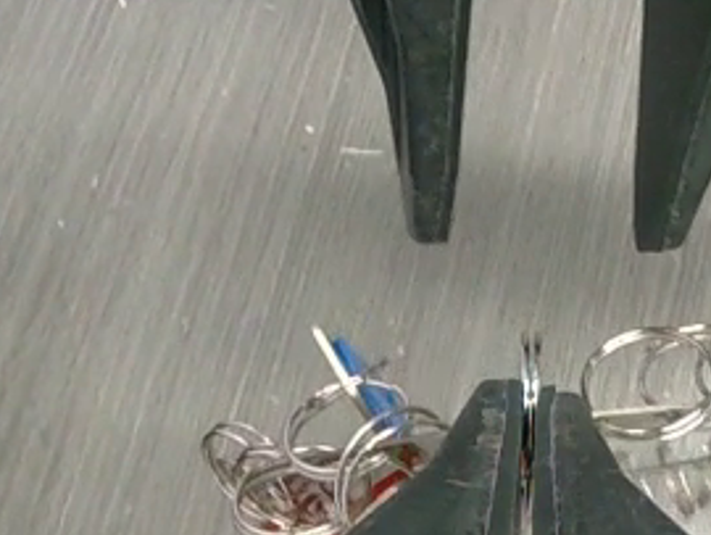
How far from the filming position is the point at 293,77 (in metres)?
0.448

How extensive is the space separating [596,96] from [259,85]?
0.142 meters

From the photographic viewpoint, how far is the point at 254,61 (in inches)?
17.91

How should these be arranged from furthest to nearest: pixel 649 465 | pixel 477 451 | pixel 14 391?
pixel 14 391, pixel 649 465, pixel 477 451

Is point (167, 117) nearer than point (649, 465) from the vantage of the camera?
No

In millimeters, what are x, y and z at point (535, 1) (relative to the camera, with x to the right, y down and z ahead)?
(77, -113, 436)

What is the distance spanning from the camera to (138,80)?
0.464m

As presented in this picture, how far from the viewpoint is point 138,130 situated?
456 mm

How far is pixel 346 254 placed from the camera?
416 millimetres

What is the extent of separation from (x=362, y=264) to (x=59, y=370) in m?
0.125

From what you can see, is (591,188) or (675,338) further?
(591,188)

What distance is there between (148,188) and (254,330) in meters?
0.079

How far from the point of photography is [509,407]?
129 millimetres

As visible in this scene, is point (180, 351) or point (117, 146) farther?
point (117, 146)

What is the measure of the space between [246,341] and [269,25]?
0.141 m

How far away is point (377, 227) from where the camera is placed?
41.7cm

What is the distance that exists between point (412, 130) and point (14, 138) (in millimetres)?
344

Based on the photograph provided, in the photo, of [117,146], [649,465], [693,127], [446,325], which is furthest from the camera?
[117,146]

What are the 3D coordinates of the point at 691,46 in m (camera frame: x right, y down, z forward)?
(0.053, -0.035, 0.157)

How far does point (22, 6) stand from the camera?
0.490 m

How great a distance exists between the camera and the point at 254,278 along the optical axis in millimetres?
421

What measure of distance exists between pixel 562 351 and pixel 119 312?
0.176 meters

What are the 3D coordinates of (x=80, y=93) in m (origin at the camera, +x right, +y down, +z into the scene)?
(-0.115, -0.074, 0.468)
